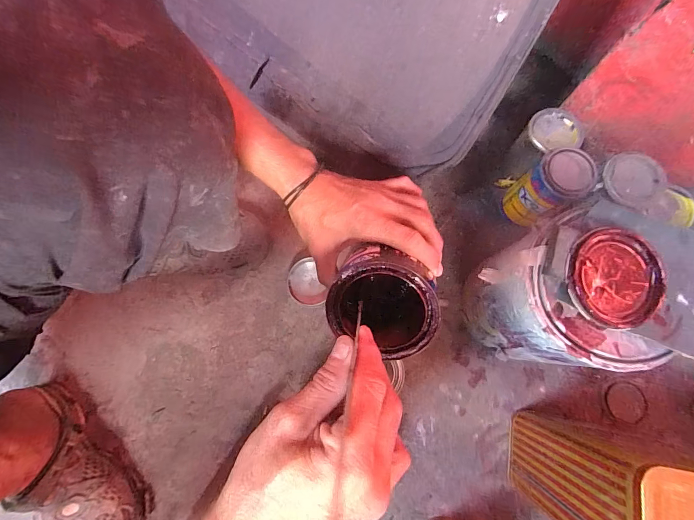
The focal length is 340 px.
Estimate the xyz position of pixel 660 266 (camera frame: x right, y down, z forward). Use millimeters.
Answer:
(286, 5, 314)

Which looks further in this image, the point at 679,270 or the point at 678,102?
the point at 678,102

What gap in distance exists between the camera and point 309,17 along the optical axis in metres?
0.48

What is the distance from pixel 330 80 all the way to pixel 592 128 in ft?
1.22

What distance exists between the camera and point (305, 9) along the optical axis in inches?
18.66

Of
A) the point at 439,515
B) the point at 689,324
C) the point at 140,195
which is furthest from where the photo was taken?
the point at 439,515

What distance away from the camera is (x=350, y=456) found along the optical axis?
0.19 metres

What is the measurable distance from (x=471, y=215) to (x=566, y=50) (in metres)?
0.29

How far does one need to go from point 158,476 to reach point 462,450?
42.5 cm

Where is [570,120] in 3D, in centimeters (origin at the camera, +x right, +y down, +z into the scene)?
(30.6, -19.1, 47.4)

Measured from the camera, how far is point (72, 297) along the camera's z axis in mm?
536

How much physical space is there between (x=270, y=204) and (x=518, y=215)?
39.2 centimetres

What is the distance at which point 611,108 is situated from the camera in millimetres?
440

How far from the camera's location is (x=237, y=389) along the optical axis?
508 millimetres

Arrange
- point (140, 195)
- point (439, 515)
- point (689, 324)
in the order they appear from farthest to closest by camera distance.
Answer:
point (439, 515) > point (689, 324) > point (140, 195)

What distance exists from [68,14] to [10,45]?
22 millimetres

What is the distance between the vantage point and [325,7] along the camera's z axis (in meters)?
0.45

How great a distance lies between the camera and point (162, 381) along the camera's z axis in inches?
20.13

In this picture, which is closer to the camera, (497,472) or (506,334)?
(506,334)

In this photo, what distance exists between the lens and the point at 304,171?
34.2cm

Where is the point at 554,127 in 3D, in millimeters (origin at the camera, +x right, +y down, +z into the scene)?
(289, -185, 482)

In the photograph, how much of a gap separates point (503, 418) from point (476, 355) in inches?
3.59

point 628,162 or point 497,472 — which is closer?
point 628,162
